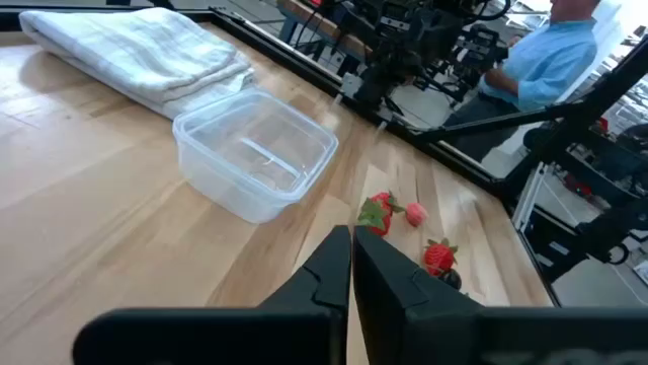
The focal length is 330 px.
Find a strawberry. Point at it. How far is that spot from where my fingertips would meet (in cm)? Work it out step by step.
Where the fingertips would meet: at (356, 242), depth ≈ 11.0 cm
Strawberry: at (439, 260), depth ≈ 36.5 cm
Ahead = object depth − fingertip depth = 36.5 − 11.0 = 25.5 cm
Right of the fingertips ≈ 11.6 cm
Down from the fingertips ≈ 6.4 cm
Straight-line distance = √(ahead² + right² + down²) = √(25.5² + 11.6² + 6.4²) = 28.7 cm
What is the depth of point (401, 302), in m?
0.060
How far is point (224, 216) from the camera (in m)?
0.284
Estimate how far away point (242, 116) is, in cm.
39.1
